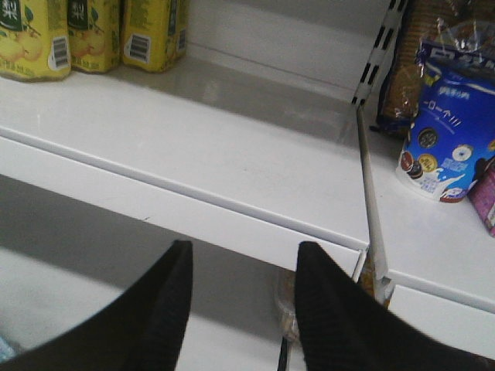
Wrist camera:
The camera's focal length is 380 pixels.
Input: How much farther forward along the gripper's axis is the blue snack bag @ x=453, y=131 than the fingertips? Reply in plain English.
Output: Around 8.0 in to go.
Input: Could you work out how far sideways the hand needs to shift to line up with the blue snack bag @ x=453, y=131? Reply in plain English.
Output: 6.8 in right, approximately.
